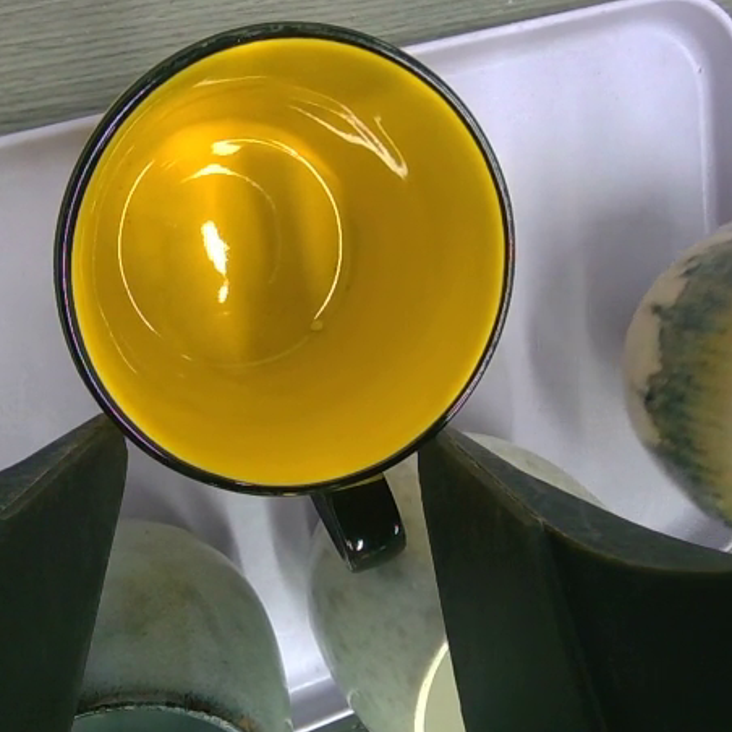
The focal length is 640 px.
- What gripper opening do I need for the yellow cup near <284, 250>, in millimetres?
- Around 85 mm across.
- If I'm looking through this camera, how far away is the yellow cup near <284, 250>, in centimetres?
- 17.9 cm or so.
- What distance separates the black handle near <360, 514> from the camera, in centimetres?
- About 14.6 cm from the camera.
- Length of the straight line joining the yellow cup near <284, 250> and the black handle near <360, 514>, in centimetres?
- Looks like 7.6 cm.
